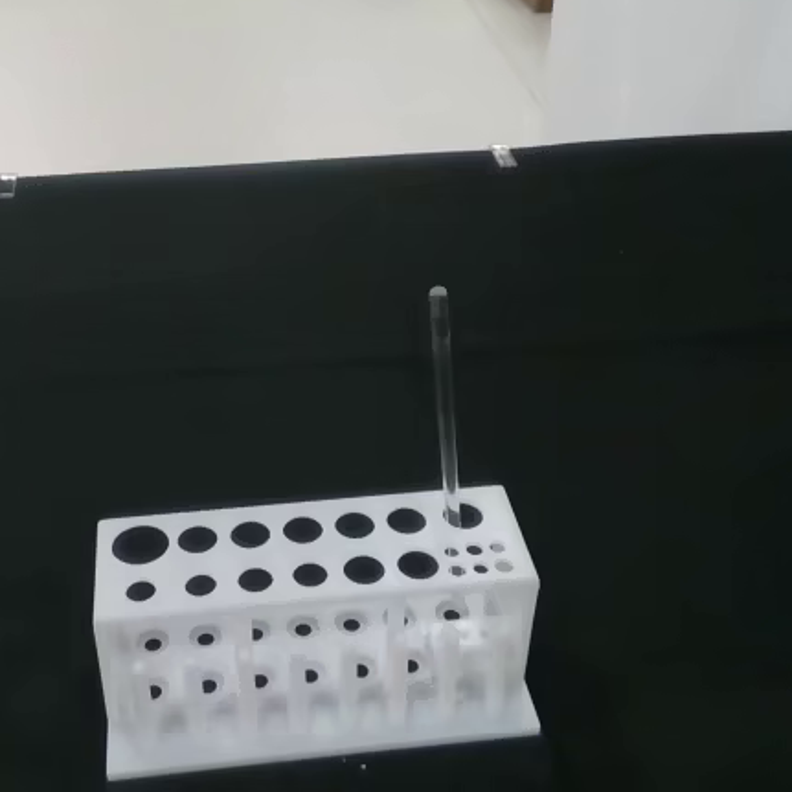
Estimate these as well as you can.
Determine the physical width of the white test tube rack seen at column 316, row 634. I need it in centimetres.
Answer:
Probably around 13.2 cm.
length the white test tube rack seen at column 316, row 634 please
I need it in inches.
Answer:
My estimate is 8.9 in.
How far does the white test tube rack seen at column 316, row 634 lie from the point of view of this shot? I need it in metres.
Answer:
0.592 m.
